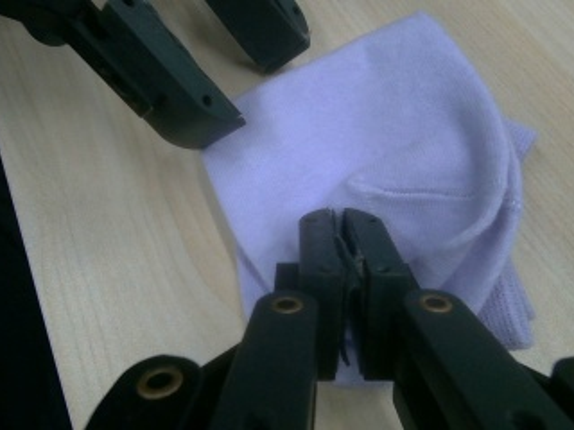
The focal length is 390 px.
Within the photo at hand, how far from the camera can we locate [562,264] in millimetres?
110

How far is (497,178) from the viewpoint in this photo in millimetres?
88

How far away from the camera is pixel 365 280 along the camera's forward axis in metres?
0.07

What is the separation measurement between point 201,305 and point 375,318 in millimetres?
69

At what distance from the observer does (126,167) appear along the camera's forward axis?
139 mm

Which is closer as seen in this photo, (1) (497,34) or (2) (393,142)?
(2) (393,142)

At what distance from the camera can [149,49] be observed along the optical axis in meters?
0.09

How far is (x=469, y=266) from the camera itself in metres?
0.09

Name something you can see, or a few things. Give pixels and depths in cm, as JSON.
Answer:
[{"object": "cloth", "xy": [388, 135], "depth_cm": 10.3}]

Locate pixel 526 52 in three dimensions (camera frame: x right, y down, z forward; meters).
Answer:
(0.085, -0.058, 0.135)

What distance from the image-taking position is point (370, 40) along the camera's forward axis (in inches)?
4.47

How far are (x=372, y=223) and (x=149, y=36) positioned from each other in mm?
66

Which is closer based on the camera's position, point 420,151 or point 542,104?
point 420,151

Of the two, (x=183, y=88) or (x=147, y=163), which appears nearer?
(x=183, y=88)

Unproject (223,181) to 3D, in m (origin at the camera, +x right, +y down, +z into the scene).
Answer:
(-0.018, -0.010, 0.113)

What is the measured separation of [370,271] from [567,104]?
0.11 m

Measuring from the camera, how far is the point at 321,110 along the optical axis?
0.11 metres
